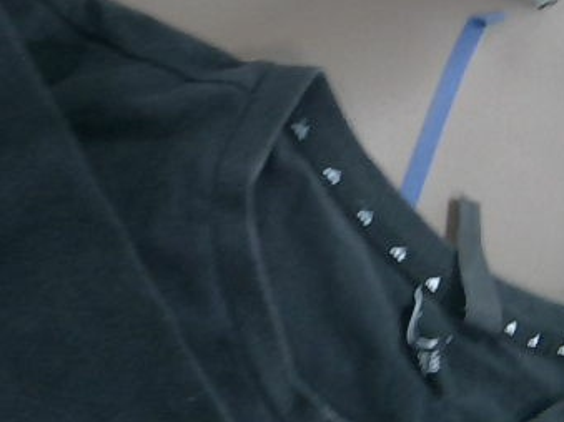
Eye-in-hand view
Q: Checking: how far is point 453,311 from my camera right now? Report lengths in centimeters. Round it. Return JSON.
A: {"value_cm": 31}
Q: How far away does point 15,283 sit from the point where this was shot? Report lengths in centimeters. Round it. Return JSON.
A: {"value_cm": 22}
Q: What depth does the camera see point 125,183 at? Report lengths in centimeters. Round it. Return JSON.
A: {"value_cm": 25}
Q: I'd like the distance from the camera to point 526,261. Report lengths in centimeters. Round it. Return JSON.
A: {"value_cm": 34}
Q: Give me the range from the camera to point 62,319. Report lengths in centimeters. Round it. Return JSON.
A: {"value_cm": 22}
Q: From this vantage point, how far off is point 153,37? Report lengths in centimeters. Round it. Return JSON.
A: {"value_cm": 26}
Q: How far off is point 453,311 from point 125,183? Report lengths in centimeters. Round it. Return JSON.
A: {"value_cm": 14}
